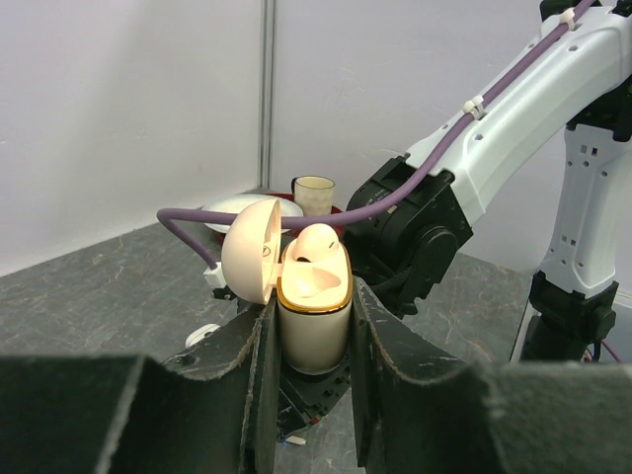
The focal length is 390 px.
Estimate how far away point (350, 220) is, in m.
0.229
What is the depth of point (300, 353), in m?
0.115
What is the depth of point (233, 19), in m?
0.860
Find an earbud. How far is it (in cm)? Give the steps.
Pixel: (317, 244)
Edges: (295, 242), (339, 242)
Span in the image = 339 − 295 = 44 px
Real span ≈ 1.5 cm
Depth = focal length × real span ÷ span in the image = 390 × 1.5 ÷ 44 = 13.3 cm
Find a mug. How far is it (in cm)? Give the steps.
Pixel: (312, 192)
Edges: (294, 196), (333, 196)
Span in the image = 333 − 294 = 39 px
Real span ≈ 8.5 cm
Depth = focal length × real span ÷ span in the image = 390 × 8.5 ÷ 39 = 85.0 cm
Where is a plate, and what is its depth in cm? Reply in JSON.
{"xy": [233, 204], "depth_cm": 84.8}
